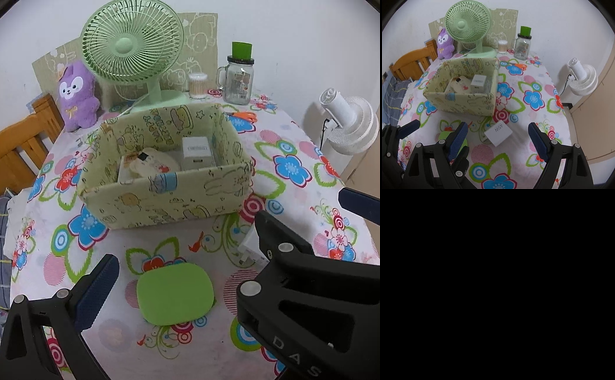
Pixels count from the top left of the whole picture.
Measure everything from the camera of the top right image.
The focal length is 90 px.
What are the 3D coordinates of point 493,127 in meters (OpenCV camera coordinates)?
(-0.011, 0.067, 0.212)

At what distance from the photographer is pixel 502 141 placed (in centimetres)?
19.4

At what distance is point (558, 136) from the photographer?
214 millimetres

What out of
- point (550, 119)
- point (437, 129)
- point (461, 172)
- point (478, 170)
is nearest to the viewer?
point (461, 172)

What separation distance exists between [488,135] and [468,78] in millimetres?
226

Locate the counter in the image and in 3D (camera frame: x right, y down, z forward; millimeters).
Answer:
(528, 110), at (94, 35, 268)

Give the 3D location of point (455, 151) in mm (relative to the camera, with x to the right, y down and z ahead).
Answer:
(-42, 52, 72)

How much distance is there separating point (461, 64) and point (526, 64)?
0.31 meters

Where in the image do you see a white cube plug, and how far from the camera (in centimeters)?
(478, 84), 24.1 centimeters

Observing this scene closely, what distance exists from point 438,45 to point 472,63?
1.245ft

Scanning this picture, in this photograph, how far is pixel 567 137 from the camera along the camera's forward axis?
209 mm

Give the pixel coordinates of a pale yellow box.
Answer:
(463,102)

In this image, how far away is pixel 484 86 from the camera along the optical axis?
0.25 metres

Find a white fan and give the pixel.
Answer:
(582, 79)

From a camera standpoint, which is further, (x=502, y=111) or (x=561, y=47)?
(x=561, y=47)

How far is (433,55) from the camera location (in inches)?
19.33

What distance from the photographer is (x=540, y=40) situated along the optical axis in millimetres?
447

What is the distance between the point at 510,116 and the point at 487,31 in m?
0.33

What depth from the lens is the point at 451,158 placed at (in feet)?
0.20

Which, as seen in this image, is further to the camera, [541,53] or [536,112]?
[541,53]

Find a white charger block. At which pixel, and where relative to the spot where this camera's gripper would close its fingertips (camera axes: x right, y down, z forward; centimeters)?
(498, 132), offset (0.1, 4.2, 7.5)

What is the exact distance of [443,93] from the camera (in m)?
0.18
